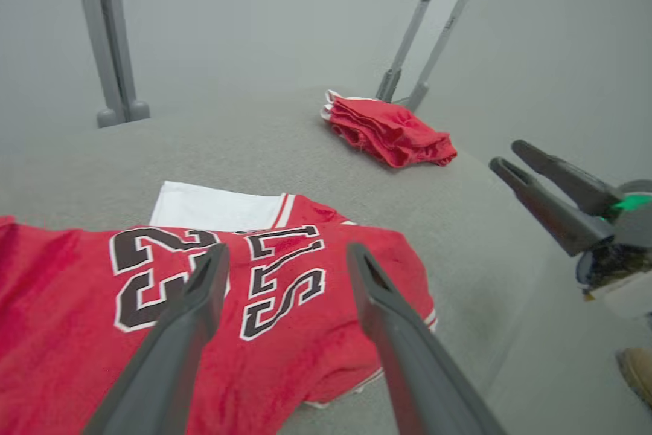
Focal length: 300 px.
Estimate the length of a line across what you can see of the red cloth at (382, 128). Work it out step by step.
Actual size ≈ 20.1 cm
Edge pixels: (332, 102), (447, 163)
Size in the image = sqrt((447 - 332)^2 + (163 - 102)^2) = 130 px
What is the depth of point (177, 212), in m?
0.281
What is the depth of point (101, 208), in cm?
27.1
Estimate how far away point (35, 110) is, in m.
0.527
